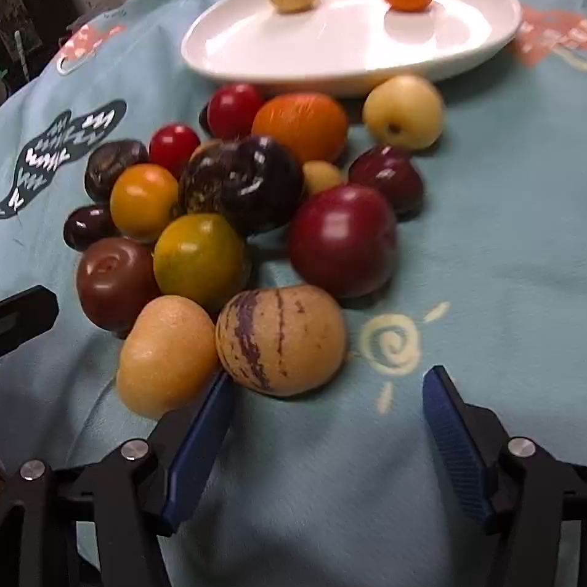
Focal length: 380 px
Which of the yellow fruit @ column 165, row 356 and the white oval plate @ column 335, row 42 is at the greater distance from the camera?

white oval plate

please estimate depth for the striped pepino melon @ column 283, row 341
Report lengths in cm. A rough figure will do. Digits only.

10

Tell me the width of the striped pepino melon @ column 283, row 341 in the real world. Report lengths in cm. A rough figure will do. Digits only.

4

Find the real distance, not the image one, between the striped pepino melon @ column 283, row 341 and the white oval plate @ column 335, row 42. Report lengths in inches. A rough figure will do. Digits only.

9

